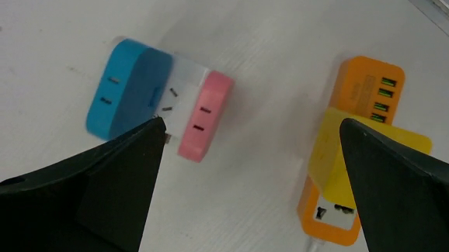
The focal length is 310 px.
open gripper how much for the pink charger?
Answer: 0.7 in
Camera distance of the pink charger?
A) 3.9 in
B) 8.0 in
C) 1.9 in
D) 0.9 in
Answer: B)
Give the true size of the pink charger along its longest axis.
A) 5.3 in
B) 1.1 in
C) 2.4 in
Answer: C)
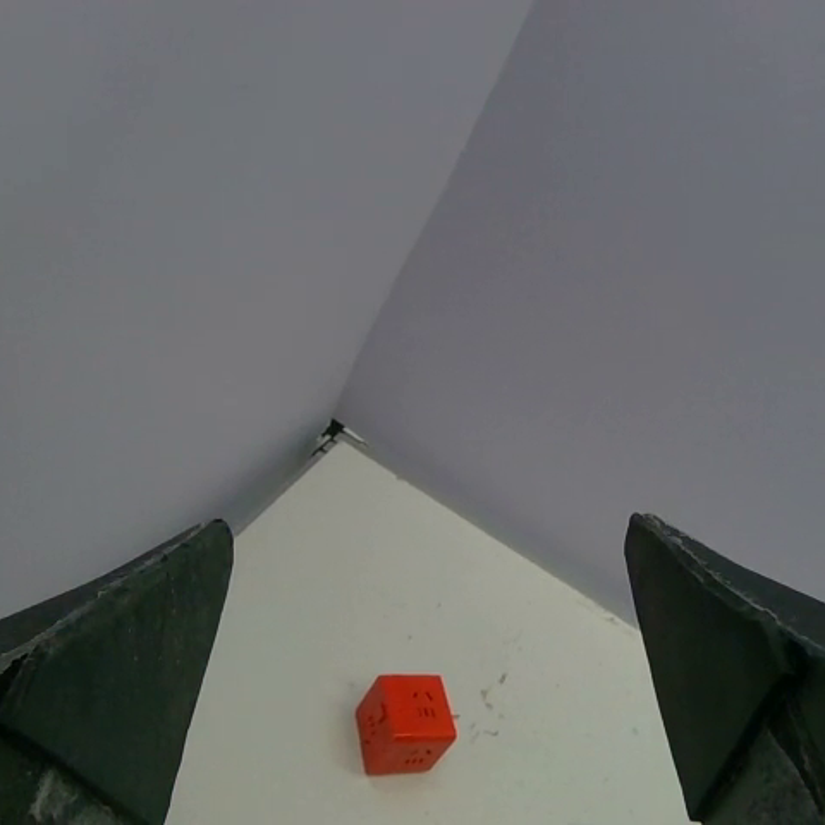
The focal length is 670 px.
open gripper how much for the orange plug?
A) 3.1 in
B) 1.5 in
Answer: A)
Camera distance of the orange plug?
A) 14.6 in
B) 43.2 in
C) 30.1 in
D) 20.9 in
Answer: D)
